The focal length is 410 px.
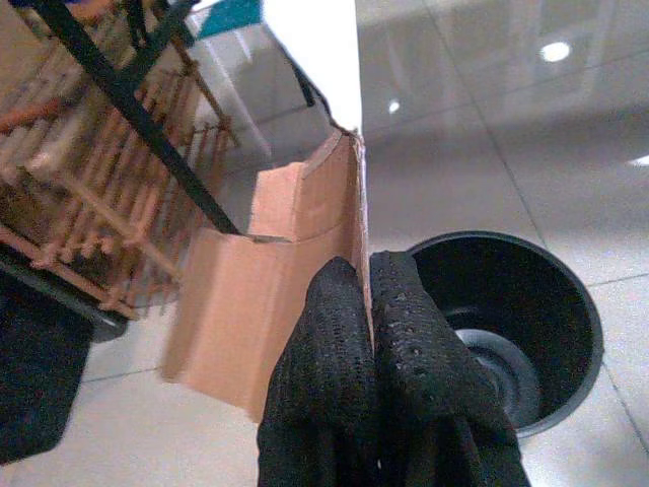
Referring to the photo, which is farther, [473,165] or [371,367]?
[473,165]

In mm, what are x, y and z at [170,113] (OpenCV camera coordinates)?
(-358, -295, 948)

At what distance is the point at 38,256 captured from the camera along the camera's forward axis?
724mm

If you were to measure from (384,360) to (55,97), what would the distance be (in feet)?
2.52

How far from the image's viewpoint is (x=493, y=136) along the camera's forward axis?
93.5cm

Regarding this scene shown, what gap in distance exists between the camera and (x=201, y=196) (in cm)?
71.7

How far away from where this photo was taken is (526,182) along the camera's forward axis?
847mm

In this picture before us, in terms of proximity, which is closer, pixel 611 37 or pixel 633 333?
pixel 633 333

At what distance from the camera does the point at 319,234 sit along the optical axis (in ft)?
0.56

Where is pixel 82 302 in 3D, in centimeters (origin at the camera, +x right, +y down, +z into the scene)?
(-48.6, 12.3, 81.7)

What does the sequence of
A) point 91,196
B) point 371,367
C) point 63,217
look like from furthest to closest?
point 63,217 > point 91,196 > point 371,367

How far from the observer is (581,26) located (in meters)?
1.06

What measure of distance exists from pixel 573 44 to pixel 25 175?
121.1 cm

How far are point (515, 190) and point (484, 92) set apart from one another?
1.043 feet

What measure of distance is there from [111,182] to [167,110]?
25.8cm

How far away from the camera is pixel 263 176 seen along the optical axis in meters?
0.21

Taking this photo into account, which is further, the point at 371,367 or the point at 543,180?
the point at 543,180

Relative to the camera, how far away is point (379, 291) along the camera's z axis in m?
0.07

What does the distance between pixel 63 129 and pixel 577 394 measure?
0.73 m

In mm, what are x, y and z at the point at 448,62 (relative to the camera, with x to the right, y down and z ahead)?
(337, -493, 1130)

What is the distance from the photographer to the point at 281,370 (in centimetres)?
6.4

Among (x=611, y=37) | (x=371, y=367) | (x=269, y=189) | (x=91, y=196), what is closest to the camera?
(x=371, y=367)

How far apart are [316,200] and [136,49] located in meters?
0.58
